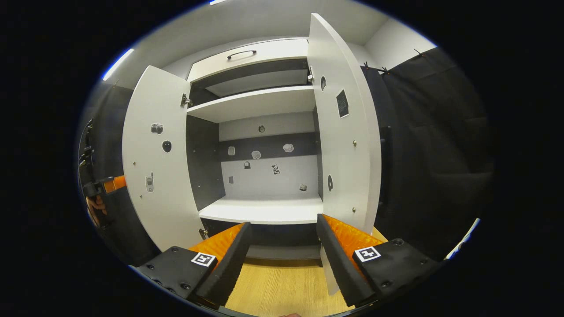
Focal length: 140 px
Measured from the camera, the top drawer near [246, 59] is 37 centimeters away.
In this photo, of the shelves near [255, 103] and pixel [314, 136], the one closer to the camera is the shelves near [255, 103].
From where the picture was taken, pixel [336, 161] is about 25 centimeters away.
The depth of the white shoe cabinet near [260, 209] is 53 centimeters.
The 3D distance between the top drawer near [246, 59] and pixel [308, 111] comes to 37 centimeters.
